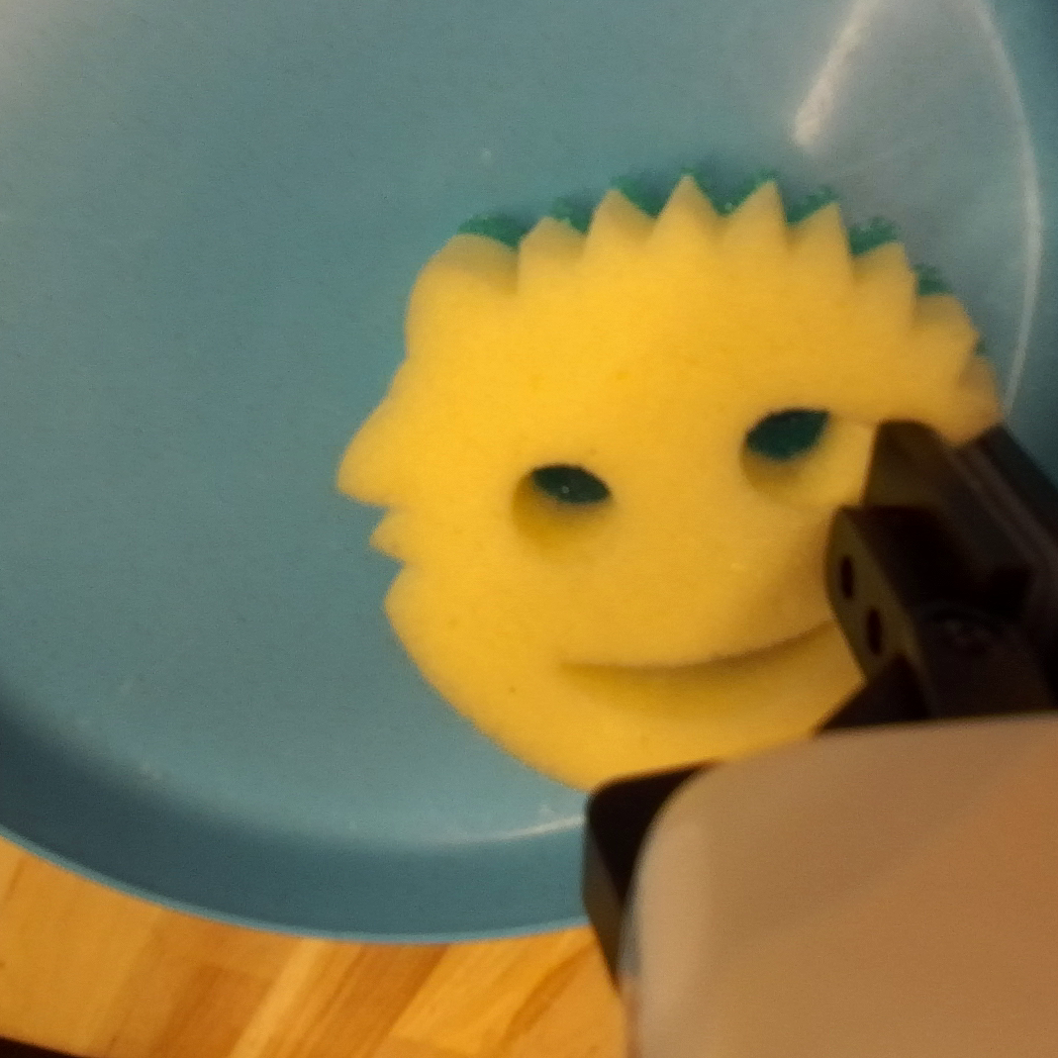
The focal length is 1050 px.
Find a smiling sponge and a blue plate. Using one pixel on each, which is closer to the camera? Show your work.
Smiling sponge: at (612, 447), depth ≈ 15.1 cm
Blue plate: at (31, 225), depth ≈ 17.5 cm
Comparison: 15.1 < 17.5
Answer: smiling sponge
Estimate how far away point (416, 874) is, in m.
0.235
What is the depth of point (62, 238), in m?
0.176
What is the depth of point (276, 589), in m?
0.211
